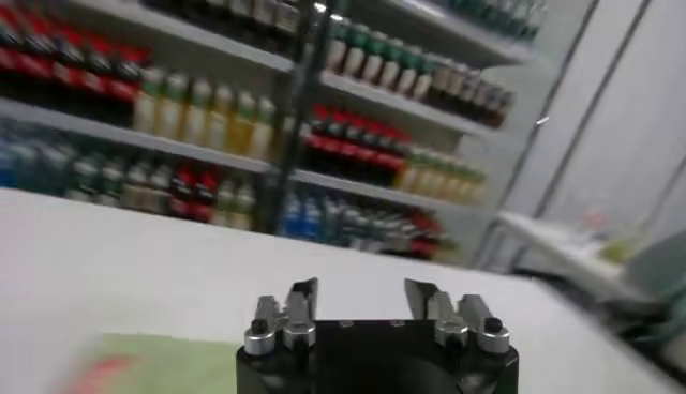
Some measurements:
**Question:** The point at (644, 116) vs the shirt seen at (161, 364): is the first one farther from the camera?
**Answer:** yep

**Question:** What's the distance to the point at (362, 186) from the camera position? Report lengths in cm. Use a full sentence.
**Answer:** Relative to the camera, the point at (362, 186) sits at a depth of 140 centimeters.

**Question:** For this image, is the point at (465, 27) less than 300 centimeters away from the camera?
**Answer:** yep

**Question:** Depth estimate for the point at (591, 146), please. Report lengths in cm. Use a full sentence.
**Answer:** From the viewpoint of this photo, the point at (591, 146) is 246 centimeters away.

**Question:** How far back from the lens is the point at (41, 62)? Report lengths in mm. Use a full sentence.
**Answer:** The estimated depth of the point at (41, 62) from the camera is 988 millimeters.

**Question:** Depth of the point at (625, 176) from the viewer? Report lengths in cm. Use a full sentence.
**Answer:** The estimated depth of the point at (625, 176) from the camera is 267 centimeters.

